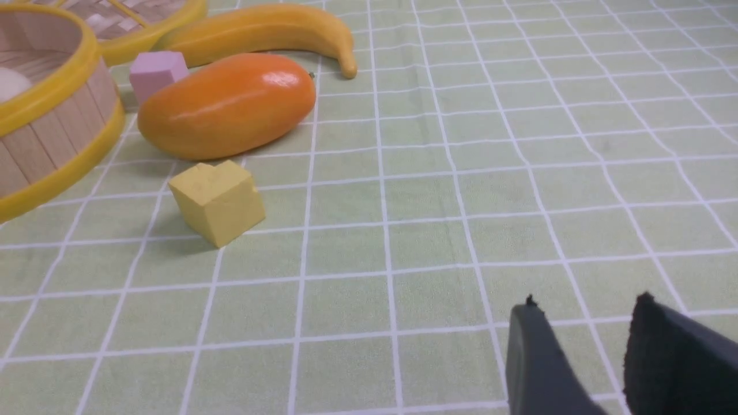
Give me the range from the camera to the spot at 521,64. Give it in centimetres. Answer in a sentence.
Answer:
The spot at 521,64 is at a depth of 45.4 cm.
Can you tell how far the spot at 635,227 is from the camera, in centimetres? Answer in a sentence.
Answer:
Along the camera's viewing axis, the spot at 635,227 is 30.5 cm out.
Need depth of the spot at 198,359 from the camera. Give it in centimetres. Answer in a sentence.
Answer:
The spot at 198,359 sits 25.4 cm from the camera.
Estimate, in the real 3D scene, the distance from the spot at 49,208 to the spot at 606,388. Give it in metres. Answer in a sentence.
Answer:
The distance separating the spot at 49,208 and the spot at 606,388 is roughly 0.346 m.
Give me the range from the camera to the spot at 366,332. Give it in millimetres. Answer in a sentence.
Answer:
The z-distance from the camera to the spot at 366,332 is 261 mm.
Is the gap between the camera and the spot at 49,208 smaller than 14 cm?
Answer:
no
